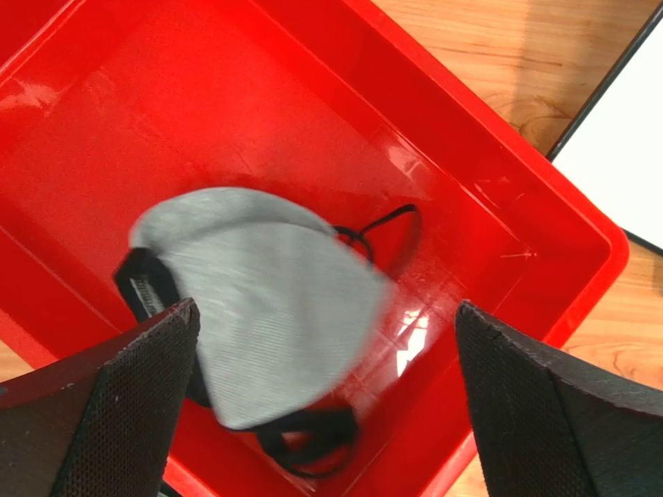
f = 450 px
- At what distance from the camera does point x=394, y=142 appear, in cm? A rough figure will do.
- That's 35 centimeters.
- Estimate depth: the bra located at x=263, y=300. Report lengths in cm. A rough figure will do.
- Approximately 29 centimeters.
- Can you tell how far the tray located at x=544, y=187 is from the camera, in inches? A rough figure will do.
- About 11 inches from the camera.
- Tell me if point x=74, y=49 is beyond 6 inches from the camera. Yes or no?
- Yes
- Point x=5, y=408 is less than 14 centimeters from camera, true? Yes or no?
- Yes
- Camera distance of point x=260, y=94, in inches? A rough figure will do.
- Maybe 14 inches.
